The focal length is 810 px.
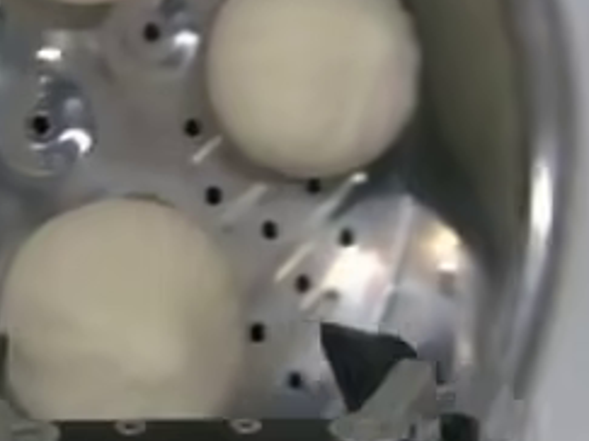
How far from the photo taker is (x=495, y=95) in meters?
0.26

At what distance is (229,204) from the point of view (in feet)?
0.91

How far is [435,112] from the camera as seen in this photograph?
0.28 metres

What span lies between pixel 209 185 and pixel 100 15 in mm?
68

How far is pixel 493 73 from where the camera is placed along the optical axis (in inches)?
10.04

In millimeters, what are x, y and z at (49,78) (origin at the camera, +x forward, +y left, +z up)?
(251, 80, 46)

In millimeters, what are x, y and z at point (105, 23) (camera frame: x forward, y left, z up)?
(261, 64, 66)

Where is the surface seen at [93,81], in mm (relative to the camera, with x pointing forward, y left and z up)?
(258, 67, 46)

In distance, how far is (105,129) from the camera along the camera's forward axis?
0.26 metres

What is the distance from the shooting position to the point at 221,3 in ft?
0.92

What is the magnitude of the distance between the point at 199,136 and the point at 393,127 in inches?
2.50

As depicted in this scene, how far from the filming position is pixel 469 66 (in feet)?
0.86

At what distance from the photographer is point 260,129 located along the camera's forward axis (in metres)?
0.26

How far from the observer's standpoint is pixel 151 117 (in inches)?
10.50
